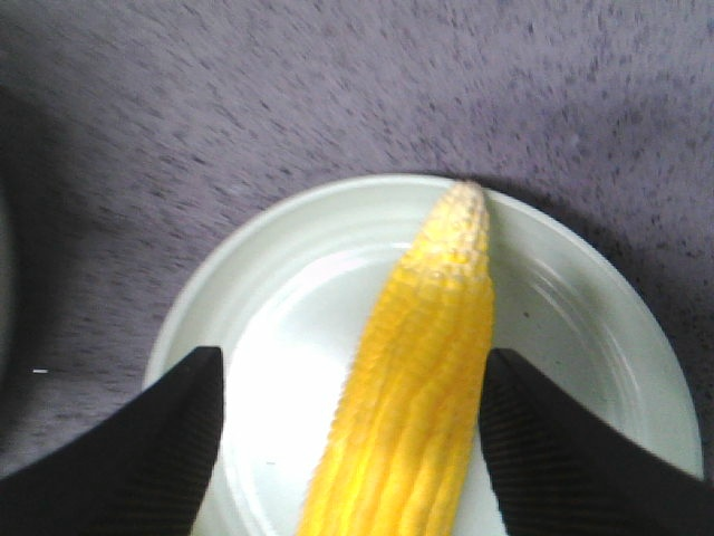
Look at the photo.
What's the depth of point (528, 279) in this frame, in cm?
21.3
How far is point (93, 60) from point (456, 164), in cm?
18.6
At what distance from the camera does point (76, 318) appear, in cm?
26.2
closest to cam between point (685, 122) and point (75, 376)?
point (685, 122)
Guess how far point (456, 164) is from the lens. (in cm)
23.7
How far does point (93, 60) lie from the point of view of this shot, in cm?
27.5
I'd like the distance from the camera to point (66, 38). (in cm)
27.9
